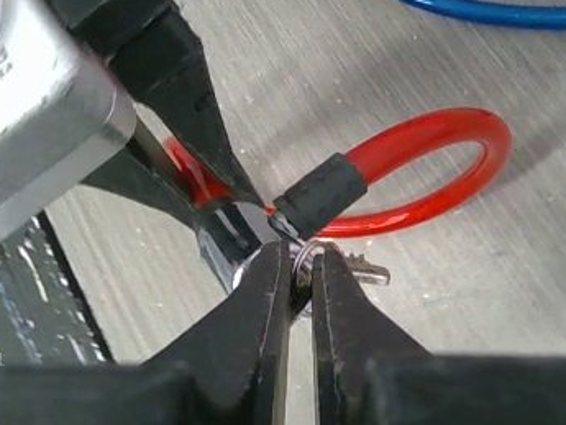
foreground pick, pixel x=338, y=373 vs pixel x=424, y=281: pixel x=338, y=373
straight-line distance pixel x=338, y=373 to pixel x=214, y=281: 36.1 cm
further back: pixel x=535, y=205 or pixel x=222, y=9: pixel x=222, y=9
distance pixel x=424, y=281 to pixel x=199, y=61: 23.6 cm
